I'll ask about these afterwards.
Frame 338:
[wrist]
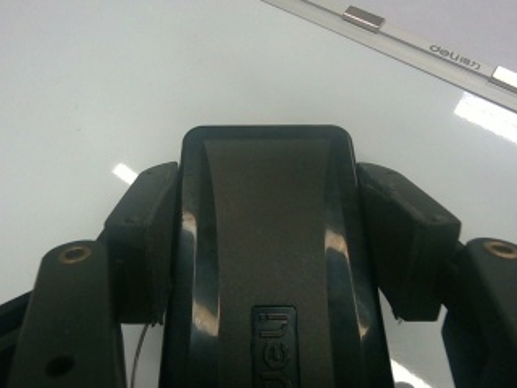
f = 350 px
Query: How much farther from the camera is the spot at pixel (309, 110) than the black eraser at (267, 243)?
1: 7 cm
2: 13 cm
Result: 1
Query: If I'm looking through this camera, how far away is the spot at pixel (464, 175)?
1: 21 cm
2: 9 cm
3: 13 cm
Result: 3
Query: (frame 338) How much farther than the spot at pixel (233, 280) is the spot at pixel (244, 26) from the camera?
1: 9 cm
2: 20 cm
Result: 1
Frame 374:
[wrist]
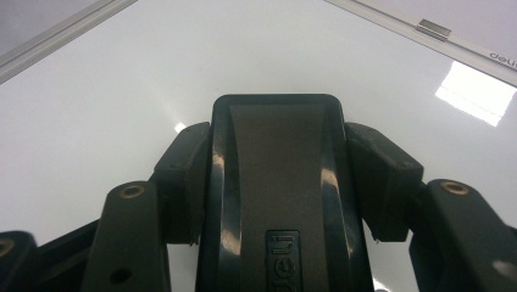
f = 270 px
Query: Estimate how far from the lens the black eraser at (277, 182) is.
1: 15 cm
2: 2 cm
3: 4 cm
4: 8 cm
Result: 4
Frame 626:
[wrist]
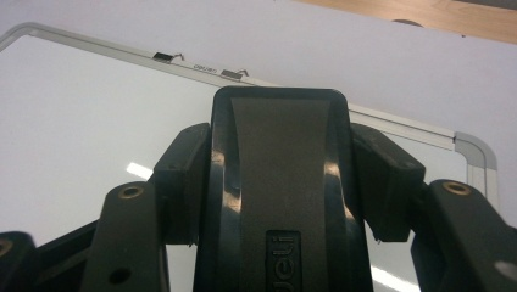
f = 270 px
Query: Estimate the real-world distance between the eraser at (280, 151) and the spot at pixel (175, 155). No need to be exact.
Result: 3 cm
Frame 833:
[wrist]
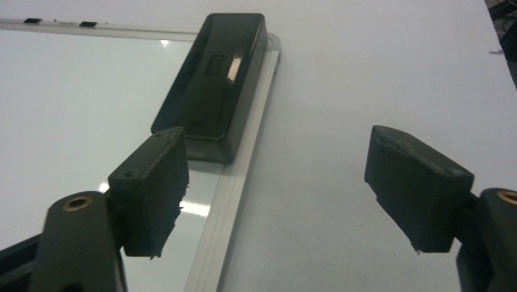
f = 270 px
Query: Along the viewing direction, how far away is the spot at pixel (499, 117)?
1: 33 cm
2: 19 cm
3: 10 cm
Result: 2
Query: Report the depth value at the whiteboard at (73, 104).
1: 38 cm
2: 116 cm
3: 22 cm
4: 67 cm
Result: 3
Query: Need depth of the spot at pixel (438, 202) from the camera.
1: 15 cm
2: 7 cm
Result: 2
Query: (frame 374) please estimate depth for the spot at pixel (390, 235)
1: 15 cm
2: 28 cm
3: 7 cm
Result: 3
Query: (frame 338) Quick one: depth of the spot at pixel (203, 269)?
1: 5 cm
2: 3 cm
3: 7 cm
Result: 3
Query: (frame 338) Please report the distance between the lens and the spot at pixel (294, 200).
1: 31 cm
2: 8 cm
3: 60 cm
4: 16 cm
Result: 2
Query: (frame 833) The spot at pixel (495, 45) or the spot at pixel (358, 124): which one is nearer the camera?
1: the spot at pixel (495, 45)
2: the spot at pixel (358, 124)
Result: 2
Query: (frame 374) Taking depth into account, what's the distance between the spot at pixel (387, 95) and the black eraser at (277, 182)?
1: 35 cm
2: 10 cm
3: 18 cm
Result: 2
